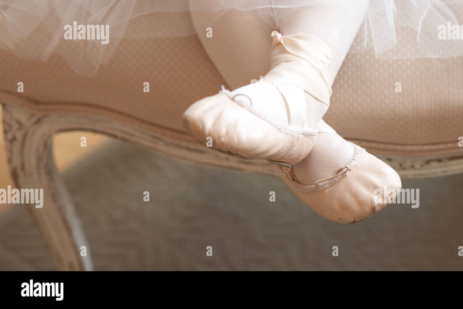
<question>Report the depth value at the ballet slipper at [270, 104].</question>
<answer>~0.708 m.</answer>
